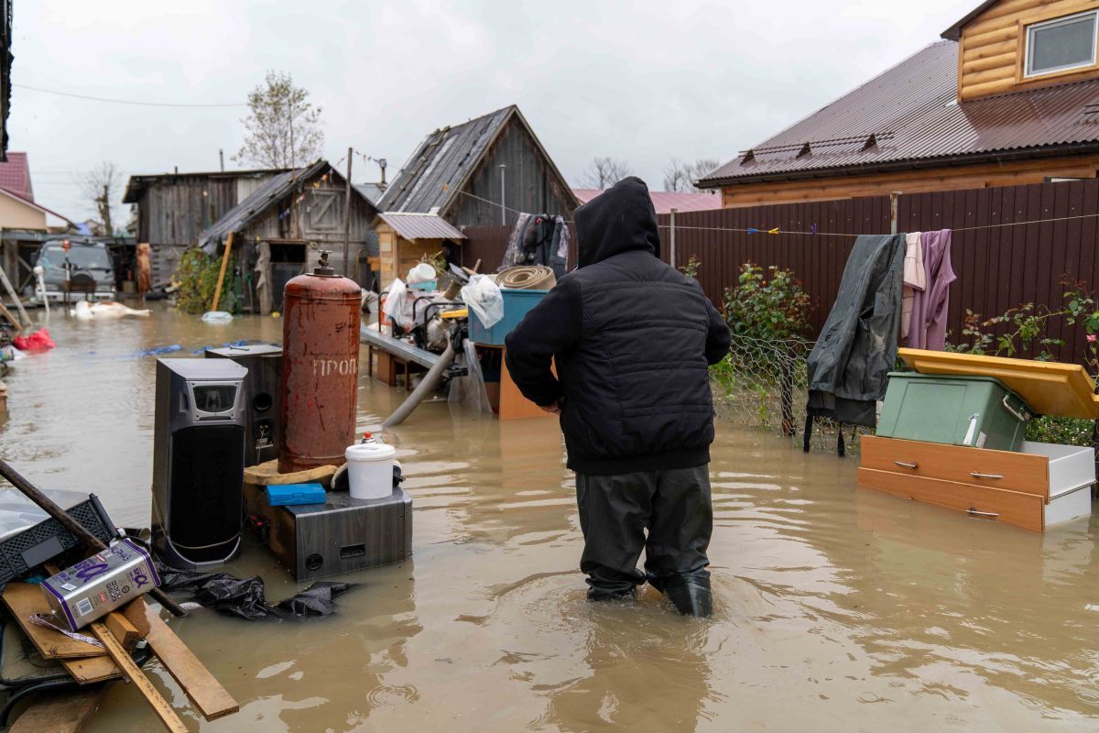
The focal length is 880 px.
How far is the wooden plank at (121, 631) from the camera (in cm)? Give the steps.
Edge pixels: (106, 616), (135, 647)
Real size ≈ 15.0 cm
Size in pixels = √((135 − 106)² + (647 − 616)²) = 42 px
Depth = focal length × real size / size in pixels = 880 × 15.0 / 42 = 314.3 cm
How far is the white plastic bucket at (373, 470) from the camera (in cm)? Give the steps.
Edge pixels: (371, 440), (371, 499)
Real size ≈ 30.9 cm
Size in pixels = 499 − 440 = 59 px
Depth = focal length × real size / size in pixels = 880 × 30.9 / 59 = 460.9 cm
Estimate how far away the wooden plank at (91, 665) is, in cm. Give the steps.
Edge pixels: (61, 661), (122, 675)
Real size ≈ 20.9 cm
Size in pixels = √((122 − 61)² + (675 − 661)²) = 63 px
Depth = focal length × real size / size in pixels = 880 × 20.9 / 63 = 291.9 cm
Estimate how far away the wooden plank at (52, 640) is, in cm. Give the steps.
Edge pixels: (8, 583), (86, 657)
Real size ≈ 37.2 cm
Size in pixels = √((86 − 8)² + (657 − 583)²) = 108 px
Depth = focal length × real size / size in pixels = 880 × 37.2 / 108 = 303.1 cm
